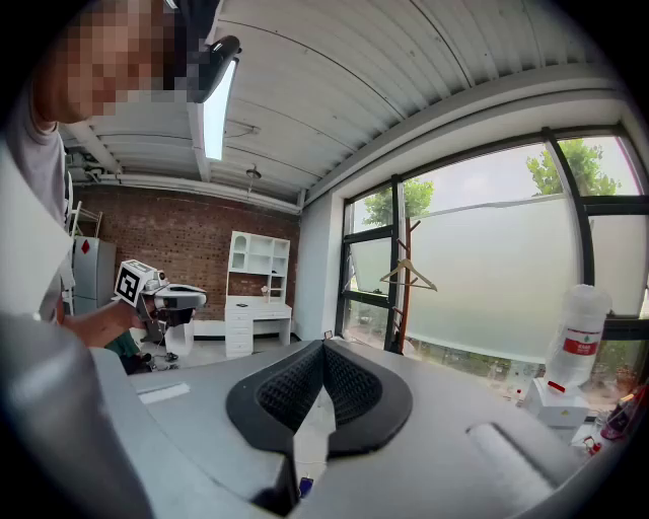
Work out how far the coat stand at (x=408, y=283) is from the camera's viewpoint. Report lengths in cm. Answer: 84.6 centimeters.
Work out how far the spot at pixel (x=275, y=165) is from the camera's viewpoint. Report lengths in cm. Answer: 207.5 centimeters.
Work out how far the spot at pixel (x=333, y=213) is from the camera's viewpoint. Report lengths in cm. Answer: 230.1 centimeters.
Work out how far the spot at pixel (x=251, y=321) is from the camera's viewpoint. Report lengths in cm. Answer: 205.4 centimeters.
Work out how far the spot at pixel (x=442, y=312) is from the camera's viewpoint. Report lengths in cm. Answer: 119.5 centimeters.
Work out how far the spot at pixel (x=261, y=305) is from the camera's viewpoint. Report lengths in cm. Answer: 234.3 centimeters.
